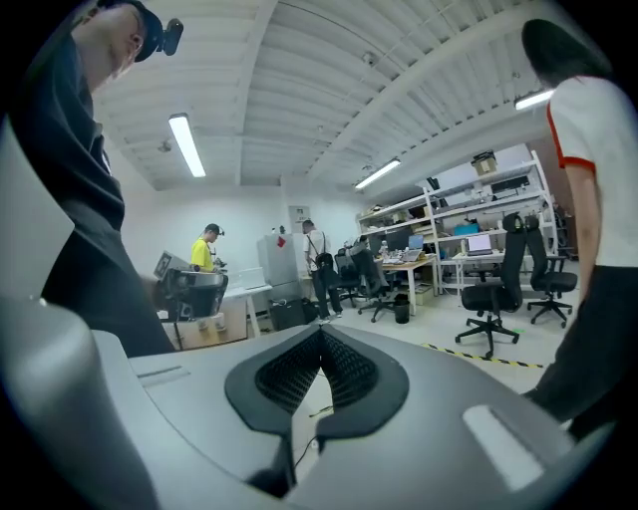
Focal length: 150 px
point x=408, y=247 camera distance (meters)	2.378
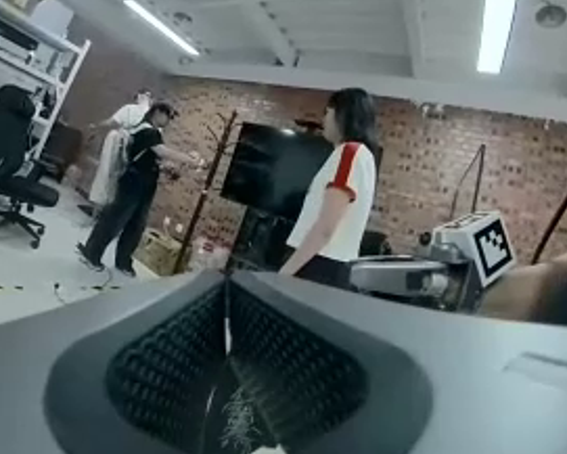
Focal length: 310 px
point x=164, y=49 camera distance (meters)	3.813
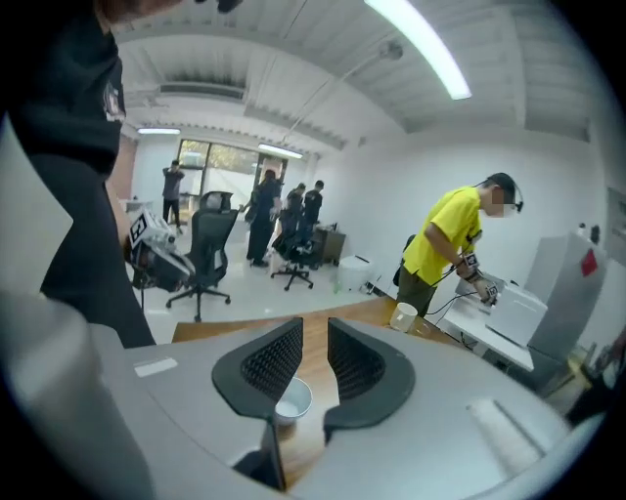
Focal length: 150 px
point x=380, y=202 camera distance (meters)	2.385
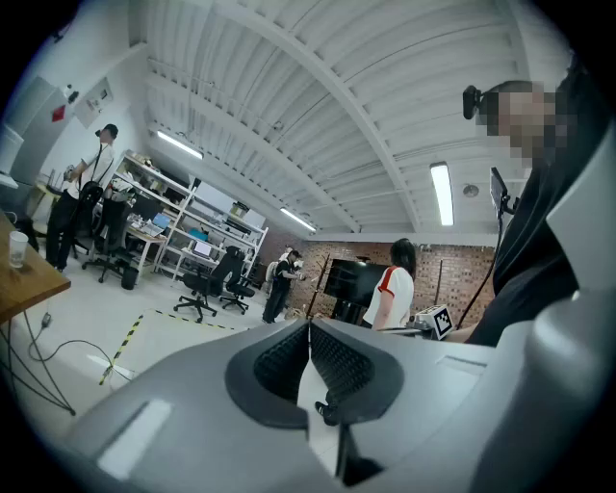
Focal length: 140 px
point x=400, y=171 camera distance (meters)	1.712
